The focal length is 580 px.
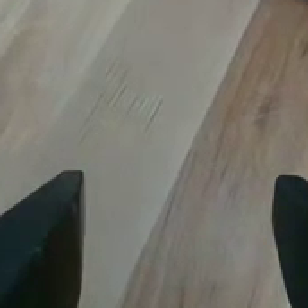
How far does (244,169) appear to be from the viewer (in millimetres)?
189

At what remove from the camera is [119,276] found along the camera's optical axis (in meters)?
0.17

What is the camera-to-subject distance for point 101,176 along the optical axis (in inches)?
7.19

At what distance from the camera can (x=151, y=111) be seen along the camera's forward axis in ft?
0.64

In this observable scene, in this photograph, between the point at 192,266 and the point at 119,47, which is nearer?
the point at 192,266

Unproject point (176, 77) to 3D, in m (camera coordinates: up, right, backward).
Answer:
(0.027, 0.008, -0.202)

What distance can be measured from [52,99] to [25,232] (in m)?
0.12

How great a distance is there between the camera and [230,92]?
0.20 m

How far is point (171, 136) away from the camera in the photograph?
191mm

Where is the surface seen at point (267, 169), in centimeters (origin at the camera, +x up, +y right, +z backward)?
(-0.5, 3.7, -19.0)

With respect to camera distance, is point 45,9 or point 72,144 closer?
point 72,144

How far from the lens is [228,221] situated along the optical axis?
18.1 cm

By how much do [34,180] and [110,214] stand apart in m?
0.03

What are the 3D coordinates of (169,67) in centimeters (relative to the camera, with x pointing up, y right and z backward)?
(3.1, 0.5, -20.3)

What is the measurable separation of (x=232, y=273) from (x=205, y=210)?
0.02 metres

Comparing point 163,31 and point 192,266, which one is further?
point 163,31

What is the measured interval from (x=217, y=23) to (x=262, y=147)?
52mm

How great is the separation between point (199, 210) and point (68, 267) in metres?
0.10

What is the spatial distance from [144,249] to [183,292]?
1.7 cm

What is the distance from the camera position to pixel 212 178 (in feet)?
0.61

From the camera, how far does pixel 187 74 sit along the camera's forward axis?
20.2 cm
